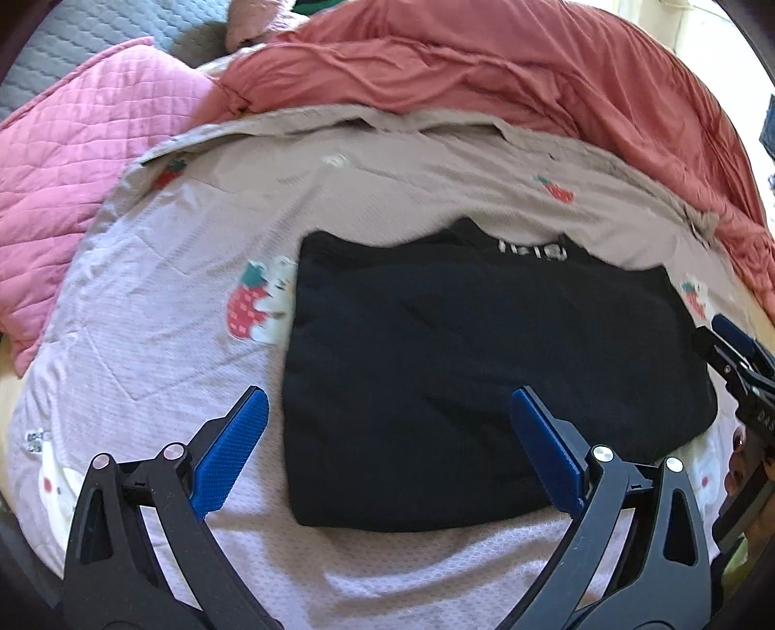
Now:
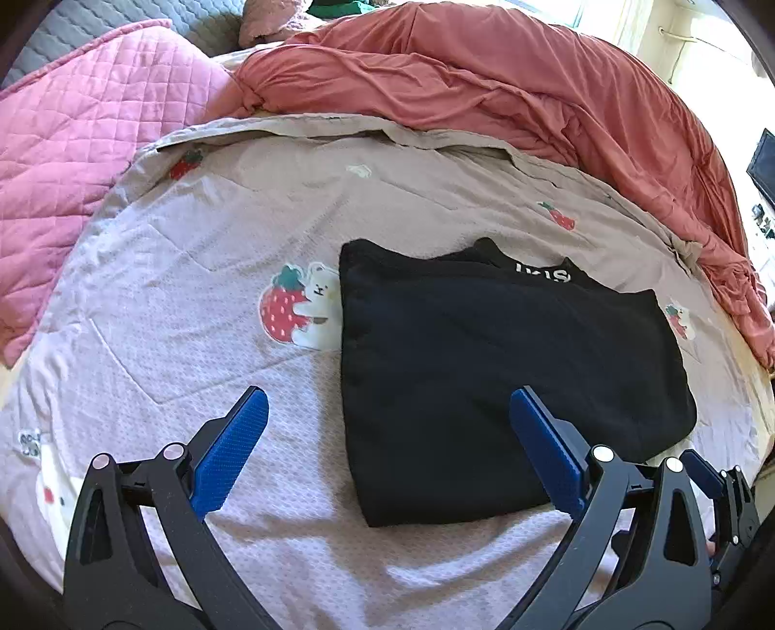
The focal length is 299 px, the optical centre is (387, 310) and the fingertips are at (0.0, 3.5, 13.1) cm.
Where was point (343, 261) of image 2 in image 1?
[301, 254]
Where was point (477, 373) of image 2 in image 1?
[436, 366]
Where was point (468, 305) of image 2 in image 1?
[429, 292]
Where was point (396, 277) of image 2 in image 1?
[352, 266]
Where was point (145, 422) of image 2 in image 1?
[124, 417]
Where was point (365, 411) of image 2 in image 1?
[307, 406]
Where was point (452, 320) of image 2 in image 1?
[408, 309]
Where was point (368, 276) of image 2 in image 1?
[322, 267]
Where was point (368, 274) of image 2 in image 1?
[322, 264]
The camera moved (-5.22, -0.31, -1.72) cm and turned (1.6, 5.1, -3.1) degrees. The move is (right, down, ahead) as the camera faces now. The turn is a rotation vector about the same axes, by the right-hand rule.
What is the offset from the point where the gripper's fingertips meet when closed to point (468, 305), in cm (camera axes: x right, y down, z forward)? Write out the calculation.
In image 1: (429, 292)
Lens distortion: small
Corrected for the turn = (429, 292) rotated by (-1.6, -5.1, 3.1) degrees = (403, 302)
Parallax in x = 403 − 468 = -65 px
Pixels from centre = 403 − 387 = 16 px
Depth = (focal length × move right − pixels from centre × move ahead) ÷ parallax = (299 × (-5.22) − 16 × (-1.72)) ÷ (-65) = (-1560.78 − (-27.52)) ÷ (-65) = -1533.26 ÷ (-65) = 23.6 cm
Right of the camera ≈ 6.6 cm
Down from the camera ≈ -0.3 cm
Offset = (right, down, depth) − fingertips = (6.6, -0.3, 23.6) − (0.0, 3.5, 13.1) = (6.6, -3.8, 10.5) cm
Between the fingers? no
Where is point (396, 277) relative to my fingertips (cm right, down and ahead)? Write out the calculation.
In image 1: (352, 266)
Lens distortion: small
Corrected for the turn = (352, 266) rotated by (-1.6, -5.1, 3.1) degrees = (327, 271)
Parallax in x = 327 − 396 = -69 px
Pixels from centre = 327 − 387 = -60 px
Depth = (focal length × move right − pixels from centre × move ahead) ÷ parallax = (299 × (-5.22) − (-60) × (-1.72)) ÷ (-69) = (-1560.78 − 103.2) ÷ (-69) = -1663.98 ÷ (-69) = 24.1 cm
Right of the camera = (x − centre x) × depth ÷ focal length = (396 − 387) × 24.1 ÷ 299 = 0.7 cm
Down from the camera = (y − centre y) × depth ÷ focal length = (277 − 310) × 24.1 ÷ 299 = -2.7 cm
Offset = (right, down, depth) − fingertips = (0.7, -2.7, 24.1) − (0.0, 3.5, 13.1) = (0.7, -6.2, 11.0) cm
Between the fingers? no
